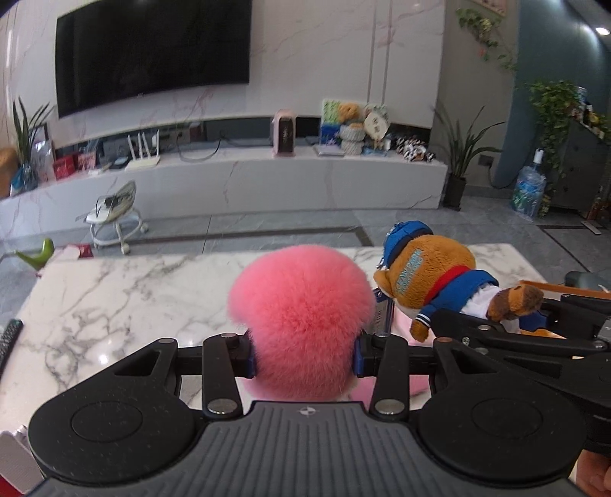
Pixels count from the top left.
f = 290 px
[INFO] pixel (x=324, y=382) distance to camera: 4.3 inches
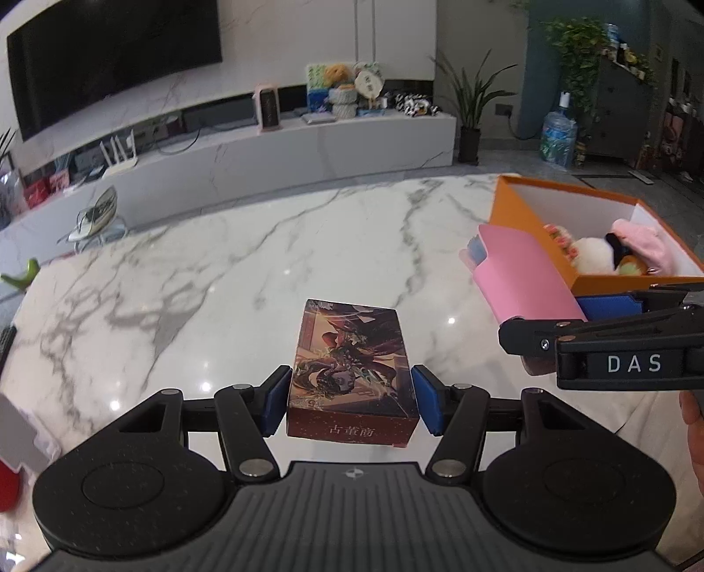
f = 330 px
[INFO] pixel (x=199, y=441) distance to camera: 10.0 inches
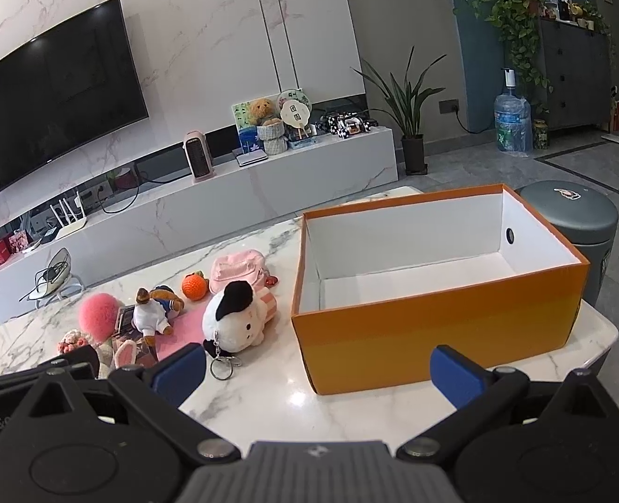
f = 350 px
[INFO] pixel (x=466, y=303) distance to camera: 11.2 inches
